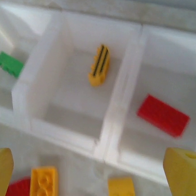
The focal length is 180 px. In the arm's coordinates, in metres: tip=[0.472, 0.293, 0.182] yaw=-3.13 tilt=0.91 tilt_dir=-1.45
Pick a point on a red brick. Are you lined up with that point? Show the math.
Red brick: pixel (164, 115)
Spot straight below the gripper: (105, 168)
Gap right in the image ≈ 0.085 m
Gap up in the image ≈ 0.064 m
Image right, in the arm's axes = (cos(yaw), sin(yaw)) = (cos(-3.13), sin(-3.13)) = (-1.000, -0.012)
Image up, in the arm's axes = (-sin(yaw), cos(yaw)) = (0.012, -1.000)
Move = gap right · image right + gap up · image up = 0.085 · (-1.000, -0.012) + 0.064 · (0.012, -1.000) = (-0.084, -0.065) m
Target = tip + move = (0.472, 0.293) + (-0.084, -0.065) = (0.388, 0.228) m
Length of the move = √((-0.084)² + (-0.065)²) = 0.106 m
Lined up (within 0.02 m)? 0.106 ≥ 0.02, so no
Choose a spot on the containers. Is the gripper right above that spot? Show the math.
Containers: pixel (63, 135)
Spot straight below the gripper: (105, 168)
Gap right in the image ≈ -0.050 m
Gap up in the image ≈ 0.039 m
Image right, in the arm's axes = (cos(yaw), sin(yaw)) = (cos(-3.13), sin(-3.13)) = (-1.000, -0.012)
Image up, in the arm's axes = (-sin(yaw), cos(yaw)) = (0.012, -1.000)
Move = gap right · image right + gap up · image up = -0.050 · (-1.000, -0.012) + 0.039 · (0.012, -1.000) = (0.050, -0.038) m
Target = tip + move = (0.472, 0.293) + (0.050, -0.038) = (0.522, 0.255) m
Length of the move = √(0.050² + (-0.038)²) = 0.063 m
Lined up (within 0.02 m)? 0.063 ≥ 0.02, so no
